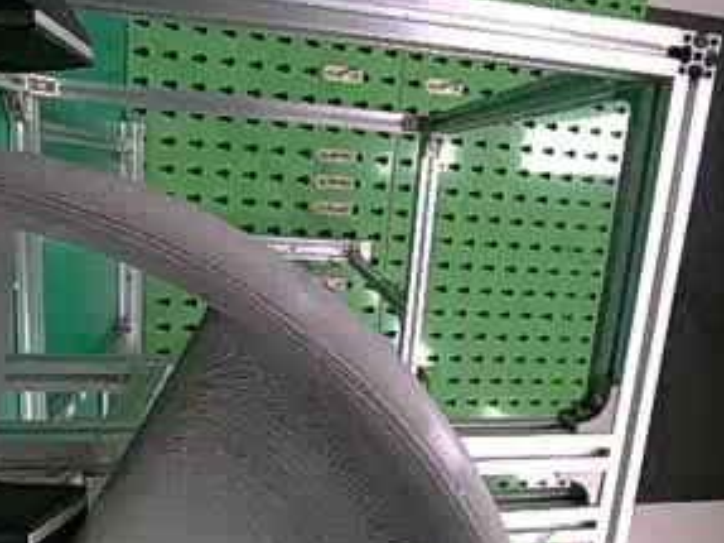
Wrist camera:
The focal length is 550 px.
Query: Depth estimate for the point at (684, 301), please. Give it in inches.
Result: Approximately 53.0 in.
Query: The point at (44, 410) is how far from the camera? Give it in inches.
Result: I'd estimate 23.9 in.
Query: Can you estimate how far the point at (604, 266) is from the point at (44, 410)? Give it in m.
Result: It comes to 1.078 m.
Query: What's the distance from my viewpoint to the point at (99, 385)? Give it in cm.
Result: Roughly 36.2 cm from the viewpoint.
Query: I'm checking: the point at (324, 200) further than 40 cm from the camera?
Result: yes
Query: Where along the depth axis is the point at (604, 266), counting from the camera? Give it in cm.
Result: 119.2 cm or so.
